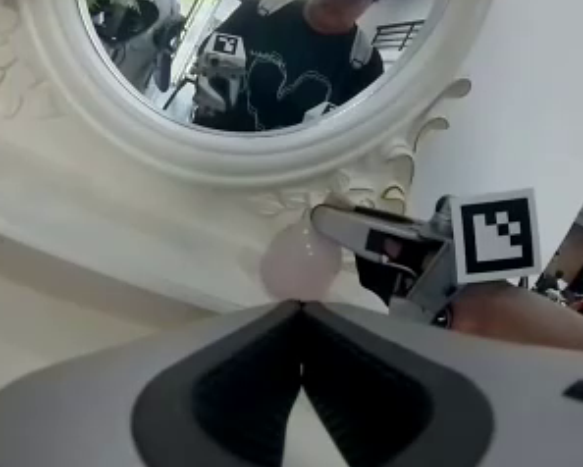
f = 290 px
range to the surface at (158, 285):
26.8 centimeters
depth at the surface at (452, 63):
30.5 centimeters
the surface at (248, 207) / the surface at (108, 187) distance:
16.2 centimeters
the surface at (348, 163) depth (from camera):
34.4 centimeters
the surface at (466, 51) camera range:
30.2 centimeters
